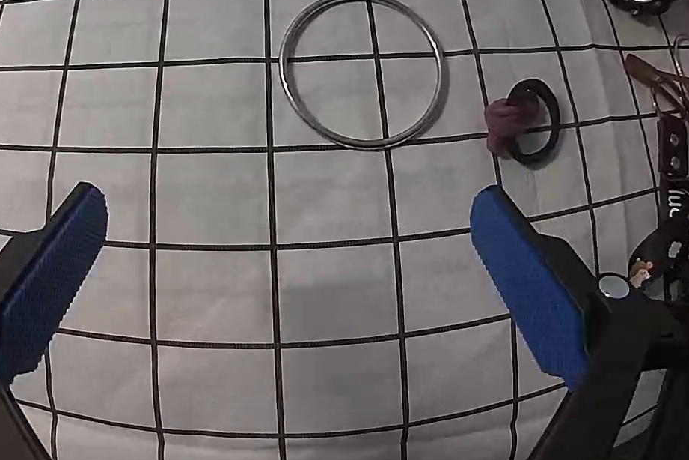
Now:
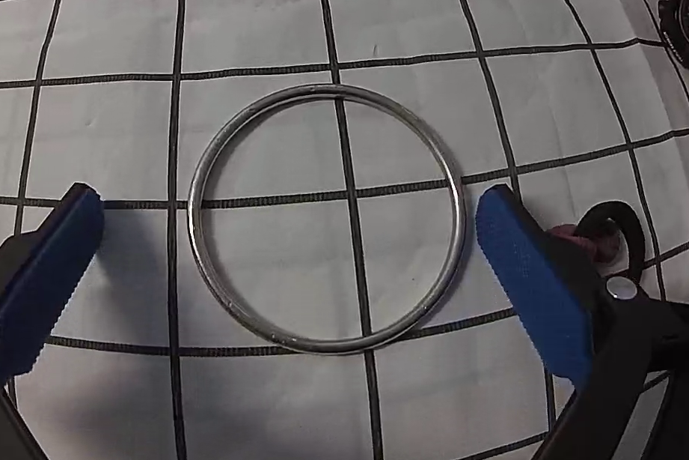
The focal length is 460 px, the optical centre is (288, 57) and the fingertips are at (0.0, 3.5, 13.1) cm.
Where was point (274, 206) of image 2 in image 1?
[331, 61]
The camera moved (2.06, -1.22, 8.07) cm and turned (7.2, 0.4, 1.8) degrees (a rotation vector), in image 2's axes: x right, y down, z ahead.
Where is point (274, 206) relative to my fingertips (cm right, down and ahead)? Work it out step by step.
In image 1: (331, 61)
Lens distortion: small
Without the rotation = (331, 61) rotated by (-7.2, -0.4, -1.8) degrees = (329, 118)
Disparity in y = 118 - 206 = -88 px
Pixels from centre = 118 - 57 = 61 px
Depth = (focal length * move down - pixels from centre * move ahead) / disparity = (460 * (-1.22) - 61 * 8.07) / (-88) = (-561.2 - 492.27) / (-88) = -1053.47 / (-88) = 12.0 cm
Right of the camera ~ -0.4 cm
Down from the camera ~ 4.0 cm
Offset = (right, down, depth) - fingertips = (-0.4, 4.0, 12.0) - (0.0, 3.5, 13.1) = (-0.4, 0.5, -1.1) cm
If I closed now, would that point be between the fingertips? yes
